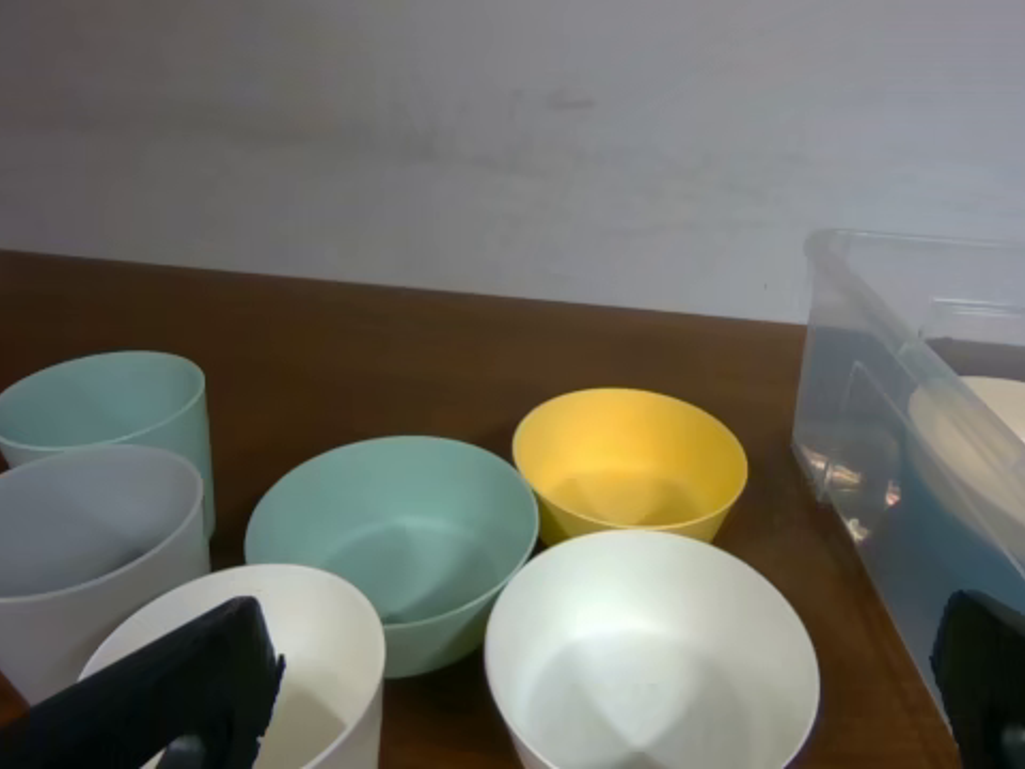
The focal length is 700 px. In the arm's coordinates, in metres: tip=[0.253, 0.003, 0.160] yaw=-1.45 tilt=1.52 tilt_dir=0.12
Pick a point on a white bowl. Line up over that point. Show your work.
White bowl: pixel (656, 669)
Where the gripper would land: below the image
Offset right in the image ≈ 0.036 m
Offset up in the image ≈ 0.127 m
Image right, in the arm's axes = (cos(yaw), sin(yaw)) = (cos(-1.45), sin(-1.45)) = (0.121, -0.993)
Image up, in the arm's axes = (-sin(yaw), cos(yaw)) = (0.993, 0.121)
Move = offset right * image right + offset up * image up = 0.036 * (0.121, -0.993) + 0.127 * (0.993, 0.121) = (0.130, -0.020) m
Goal = tip + move = (0.253, 0.003) + (0.130, -0.020) = (0.383, -0.017) m
Length of the move = sqrt(0.130^2 + (-0.020)^2) = 0.132 m
Lined up to begin with (within 0.02 m)? 0.132 >= 0.02, so no
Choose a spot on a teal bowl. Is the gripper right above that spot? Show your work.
Teal bowl: pixel (404, 513)
Where the gripper would land: below the image
Offset right in the image ≈ -0.090 m
Offset up in the image ≈ 0.205 m
Image right, in the arm's axes = (cos(yaw), sin(yaw)) = (cos(-1.45), sin(-1.45)) = (0.121, -0.993)
Image up, in the arm's axes = (-sin(yaw), cos(yaw)) = (0.993, 0.121)
Move = offset right * image right + offset up * image up = -0.090 * (0.121, -0.993) + 0.205 * (0.993, 0.121) = (0.193, 0.114) m
Goal = tip + move = (0.253, 0.003) + (0.193, 0.114) = (0.446, 0.117) m
Length of the move = sqrt(0.193^2 + 0.114^2) = 0.224 m
Lined up (within 0.02 m)? 0.224 >= 0.02, so no
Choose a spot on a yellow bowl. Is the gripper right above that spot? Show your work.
Yellow bowl: pixel (633, 462)
Where the gripper would land: below the image
Offset right in the image ≈ 0.028 m
Offset up in the image ≈ 0.269 m
Image right, in the arm's axes = (cos(yaw), sin(yaw)) = (cos(-1.45), sin(-1.45)) = (0.121, -0.993)
Image up, in the arm's axes = (-sin(yaw), cos(yaw)) = (0.993, 0.121)
Move = offset right * image right + offset up * image up = 0.028 * (0.121, -0.993) + 0.269 * (0.993, 0.121) = (0.271, 0.005) m
Goal = tip + move = (0.253, 0.003) + (0.271, 0.005) = (0.524, 0.008) m
Length of the move = sqrt(0.271^2 + 0.005^2) = 0.271 m
Lined up (within 0.02 m)? 0.271 >= 0.02, so no
